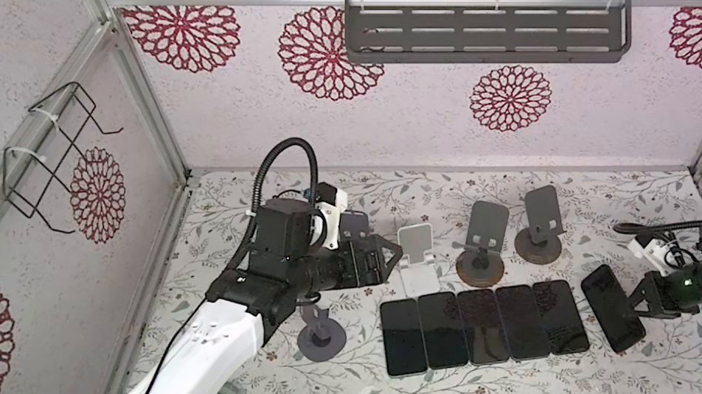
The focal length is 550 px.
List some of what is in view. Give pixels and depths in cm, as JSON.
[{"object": "back centre black smartphone", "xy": [408, 356], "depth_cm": 94.8}, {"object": "black smartphone on wooden stand", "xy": [442, 324], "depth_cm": 99.5}, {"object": "wooden base phone stand", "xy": [481, 264], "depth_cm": 106.1}]
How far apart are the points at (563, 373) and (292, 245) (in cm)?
54.2
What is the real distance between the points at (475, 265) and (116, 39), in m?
0.773
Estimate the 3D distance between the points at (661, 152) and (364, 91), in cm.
68.5
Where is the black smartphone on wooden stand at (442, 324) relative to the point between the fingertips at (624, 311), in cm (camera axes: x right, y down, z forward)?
-30.6, 3.2, 6.0
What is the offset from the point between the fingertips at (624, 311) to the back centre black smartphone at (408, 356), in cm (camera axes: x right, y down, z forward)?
-36.7, 8.0, 1.3
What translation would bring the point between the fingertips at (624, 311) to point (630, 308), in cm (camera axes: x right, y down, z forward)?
0.5, -0.8, -1.2
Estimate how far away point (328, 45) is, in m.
1.047
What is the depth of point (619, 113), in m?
1.171
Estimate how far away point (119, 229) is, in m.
1.043
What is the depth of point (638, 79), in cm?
111.8
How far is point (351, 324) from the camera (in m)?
0.995
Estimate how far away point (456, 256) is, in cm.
108.3
